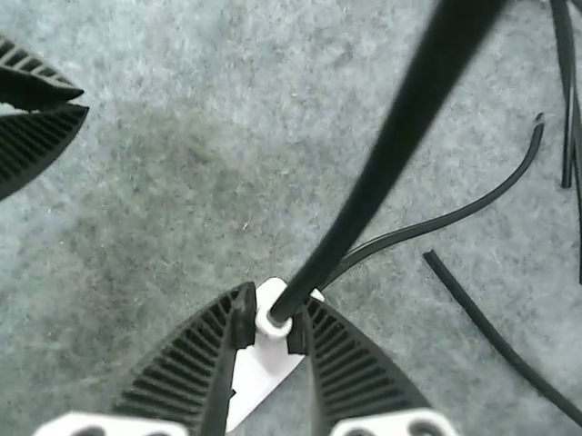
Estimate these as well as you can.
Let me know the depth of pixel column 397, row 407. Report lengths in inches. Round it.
approx. 3 in
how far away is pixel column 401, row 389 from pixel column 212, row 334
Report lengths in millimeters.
approx. 44 mm
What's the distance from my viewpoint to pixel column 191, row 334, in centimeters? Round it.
approx. 10 cm
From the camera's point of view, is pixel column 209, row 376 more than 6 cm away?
yep
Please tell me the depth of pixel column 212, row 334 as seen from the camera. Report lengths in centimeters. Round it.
approx. 10 cm
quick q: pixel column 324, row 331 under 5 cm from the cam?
nope
